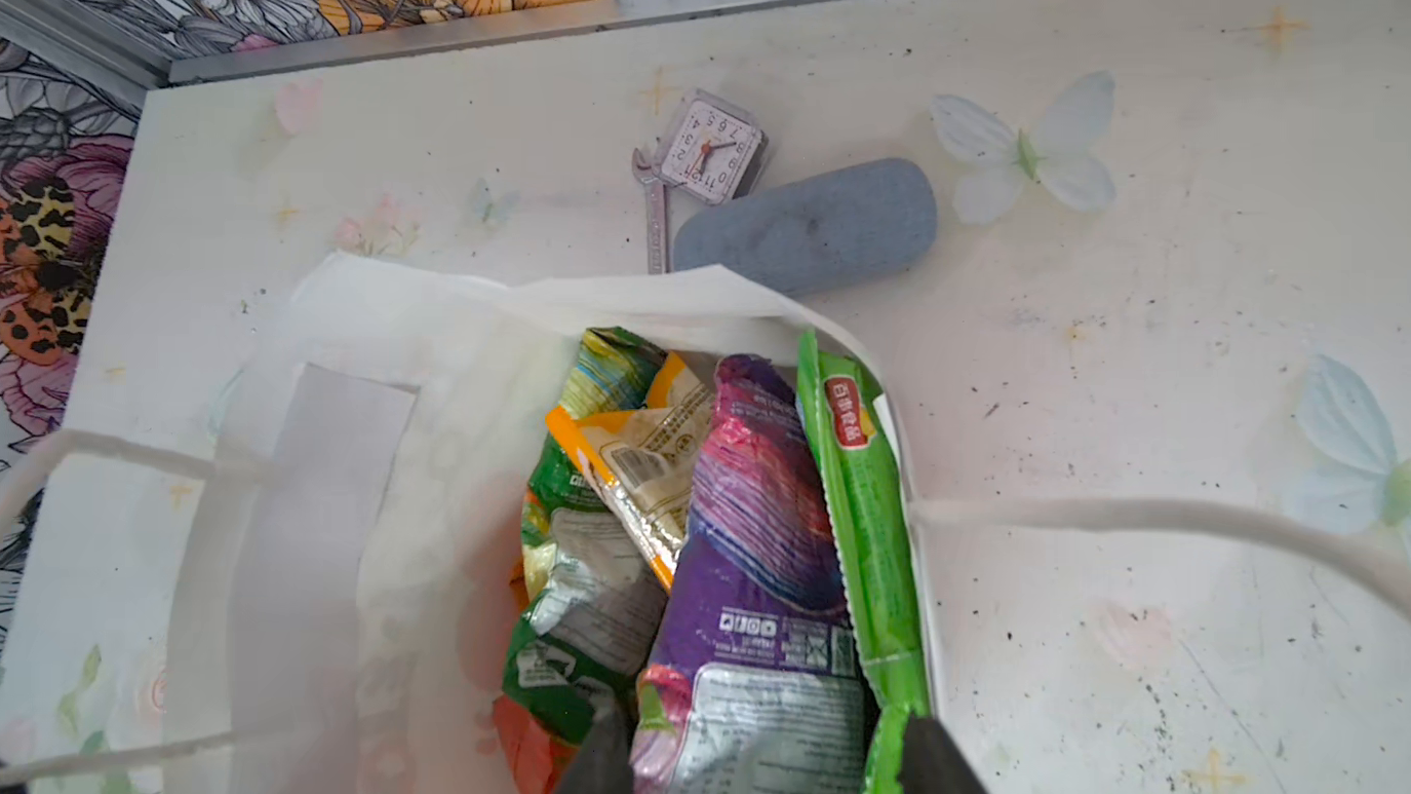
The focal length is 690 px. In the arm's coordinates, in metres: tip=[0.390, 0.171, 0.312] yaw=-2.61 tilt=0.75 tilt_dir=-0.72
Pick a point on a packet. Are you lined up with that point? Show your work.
Packet: pixel (833, 385)
Where the gripper would land if it went straight down: (854, 655)
Gap right in the picture ≈ -0.004 m
Gap up in the picture ≈ 0.067 m
Picture right, in the arm's axes = (cos(yaw), sin(yaw)) = (cos(-2.61), sin(-2.61)) = (-0.862, -0.507)
Picture up, in the arm's axes = (-sin(yaw), cos(yaw)) = (0.507, -0.862)
Move = gap right × picture right + gap up × picture up = -0.004 × (-0.862, -0.507) + 0.067 × (0.507, -0.862) = (0.037, -0.056) m
Goal = tip + move = (0.390, 0.171) + (0.037, -0.056) = (0.427, 0.115) m
Distance to move = √(0.037² + (-0.056)²) = 0.067 m
Lined up (within 0.02 m)? 0.067 ≥ 0.02, so no
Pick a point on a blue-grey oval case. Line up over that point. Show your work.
Blue-grey oval case: pixel (827, 231)
Where the gripper would land if it went straight down: (854, 655)
Gap right in the picture ≈ -0.034 m
Gap up in the picture ≈ 0.186 m
Picture right, in the arm's axes = (cos(yaw), sin(yaw)) = (cos(-2.61), sin(-2.61)) = (-0.862, -0.507)
Picture up, in the arm's axes = (-sin(yaw), cos(yaw)) = (0.507, -0.862)
Move = gap right × picture right + gap up × picture up = -0.034 × (-0.862, -0.507) + 0.186 × (0.507, -0.862) = (0.124, -0.143) m
Goal = tip + move = (0.390, 0.171) + (0.124, -0.143) = (0.514, 0.028) m
Distance to move = √(0.124² + (-0.143)²) = 0.189 m
Lined up already (within 0.02 m)? 0.189 ≥ 0.02, so no
